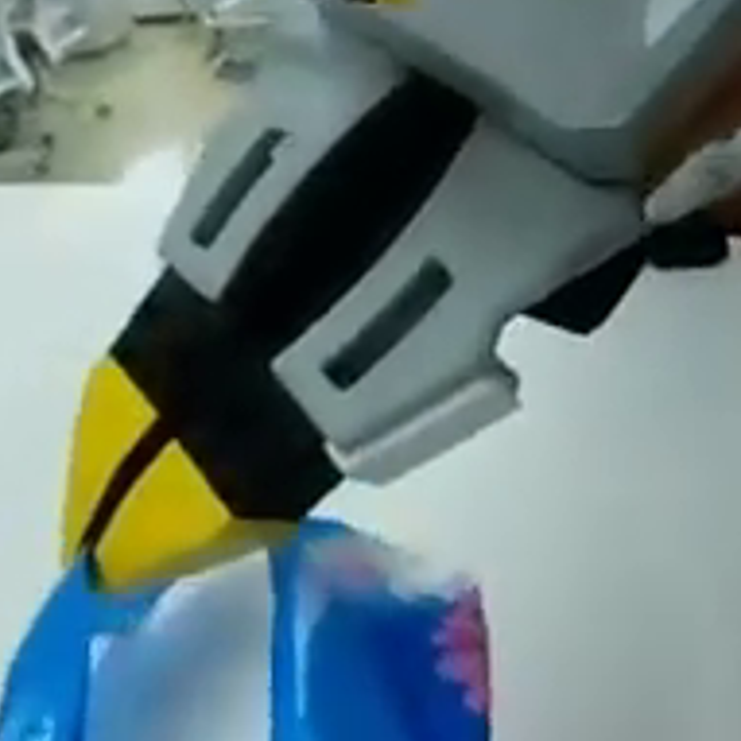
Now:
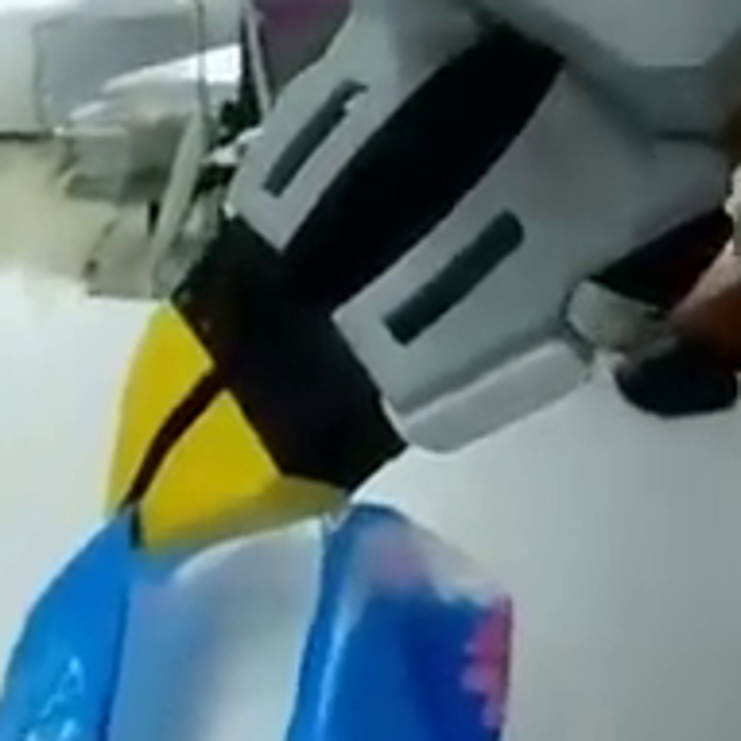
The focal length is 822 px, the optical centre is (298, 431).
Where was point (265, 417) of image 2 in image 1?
moved
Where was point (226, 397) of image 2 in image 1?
moved
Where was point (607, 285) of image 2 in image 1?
moved
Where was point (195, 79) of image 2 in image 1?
out of view
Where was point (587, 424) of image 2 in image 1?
hidden
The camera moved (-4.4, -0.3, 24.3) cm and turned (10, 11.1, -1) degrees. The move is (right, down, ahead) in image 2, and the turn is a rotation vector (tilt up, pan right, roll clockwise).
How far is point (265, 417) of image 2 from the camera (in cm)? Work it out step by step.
Same point in image 1: it moved, so can't triangulate
Depth by eye ≈ 13.9 cm
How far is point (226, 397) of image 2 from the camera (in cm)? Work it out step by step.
Same point in image 1: it moved, so can't triangulate
Depth by eye ≈ 14.5 cm
